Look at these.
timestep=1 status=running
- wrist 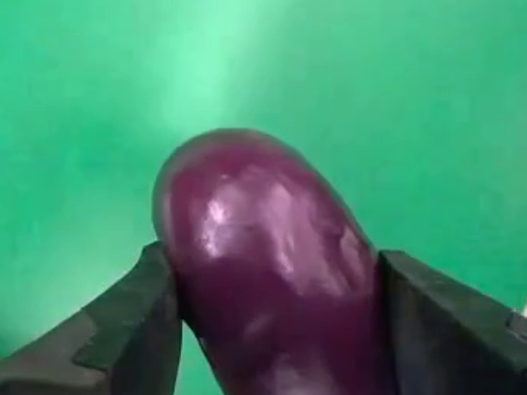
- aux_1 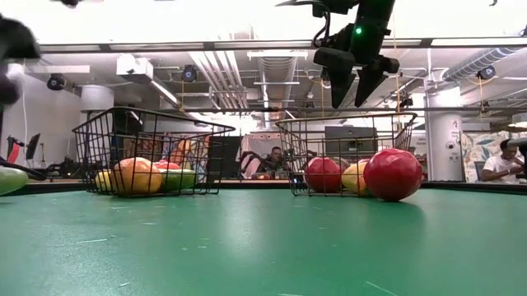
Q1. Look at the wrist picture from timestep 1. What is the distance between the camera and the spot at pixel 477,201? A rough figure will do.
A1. From the lens, the spot at pixel 477,201 is about 0.24 m away.

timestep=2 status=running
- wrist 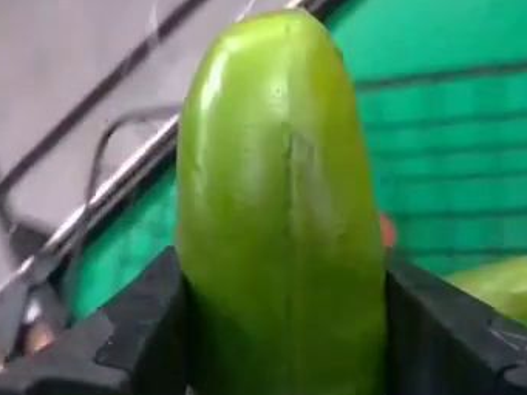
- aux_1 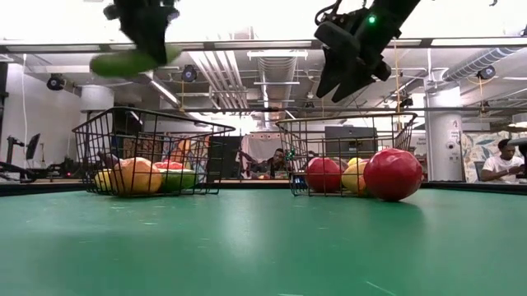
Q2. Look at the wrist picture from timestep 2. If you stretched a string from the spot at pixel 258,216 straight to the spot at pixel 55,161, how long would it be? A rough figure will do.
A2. The estimated distance from the spot at pixel 55,161 to the spot at pixel 258,216 is 1.86 m.

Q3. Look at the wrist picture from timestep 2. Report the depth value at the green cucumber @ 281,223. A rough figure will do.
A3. The green cucumber @ 281,223 lies at roughly 0.08 m from the camera.

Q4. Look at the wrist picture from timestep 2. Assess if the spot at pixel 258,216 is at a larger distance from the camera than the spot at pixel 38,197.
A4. Nope.

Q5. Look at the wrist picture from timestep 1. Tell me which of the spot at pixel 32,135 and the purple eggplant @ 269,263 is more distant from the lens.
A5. Of the spot at pixel 32,135 and the purple eggplant @ 269,263, the one sitting further away is the spot at pixel 32,135.

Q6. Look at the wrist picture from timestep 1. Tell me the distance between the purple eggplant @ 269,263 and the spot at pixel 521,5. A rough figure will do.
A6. distance from the purple eggplant @ 269,263 to the spot at pixel 521,5 is roughly 0.21 m

